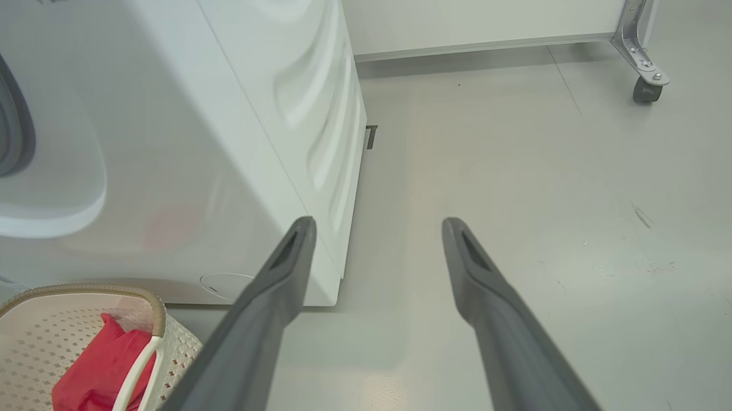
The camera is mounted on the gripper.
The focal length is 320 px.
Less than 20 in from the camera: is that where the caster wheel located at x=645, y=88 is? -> no
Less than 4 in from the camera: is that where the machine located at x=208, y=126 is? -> no
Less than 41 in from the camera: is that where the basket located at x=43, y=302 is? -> yes
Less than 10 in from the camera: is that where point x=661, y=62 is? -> no
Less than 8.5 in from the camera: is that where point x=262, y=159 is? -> no
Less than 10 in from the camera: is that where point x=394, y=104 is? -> no
